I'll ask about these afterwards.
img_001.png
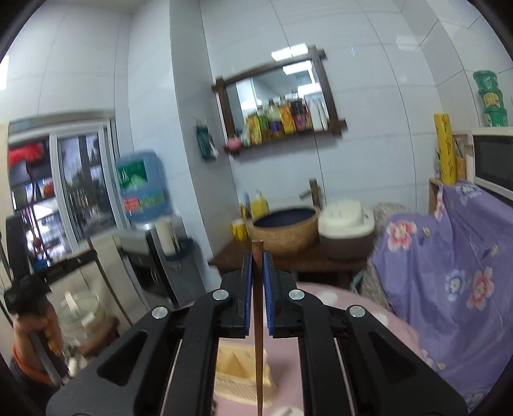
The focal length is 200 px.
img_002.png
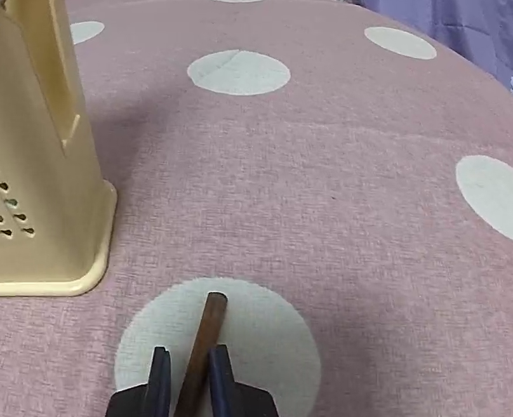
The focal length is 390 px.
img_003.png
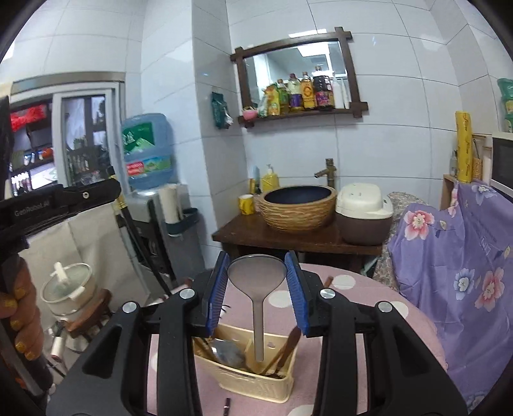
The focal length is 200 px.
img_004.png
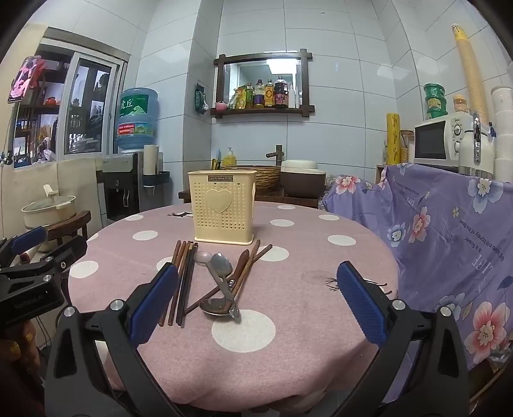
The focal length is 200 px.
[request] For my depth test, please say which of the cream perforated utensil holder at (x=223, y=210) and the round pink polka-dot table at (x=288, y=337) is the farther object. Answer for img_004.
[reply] the cream perforated utensil holder
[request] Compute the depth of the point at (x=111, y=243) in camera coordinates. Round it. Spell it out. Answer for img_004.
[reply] thirty-eight centimetres
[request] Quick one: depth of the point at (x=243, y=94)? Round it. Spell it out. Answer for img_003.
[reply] one hundred ten centimetres
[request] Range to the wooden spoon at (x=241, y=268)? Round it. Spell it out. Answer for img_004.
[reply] thirty centimetres
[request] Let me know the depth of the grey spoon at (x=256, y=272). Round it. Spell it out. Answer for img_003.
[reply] twelve centimetres
